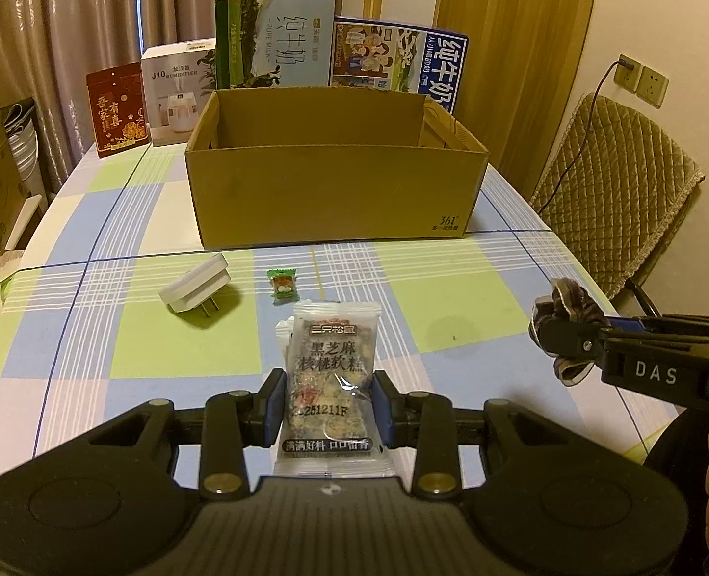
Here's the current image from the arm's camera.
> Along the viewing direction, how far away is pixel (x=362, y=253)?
44.1 centimeters from the camera.
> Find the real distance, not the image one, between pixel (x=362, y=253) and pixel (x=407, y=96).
Straight line: 28.3 centimeters.
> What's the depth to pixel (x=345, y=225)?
That's 43.1 centimeters.
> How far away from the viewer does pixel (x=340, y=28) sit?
The camera is 56.0 centimeters from pixel (x=340, y=28).
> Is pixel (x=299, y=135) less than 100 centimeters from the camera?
Yes.
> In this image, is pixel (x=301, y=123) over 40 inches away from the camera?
No.
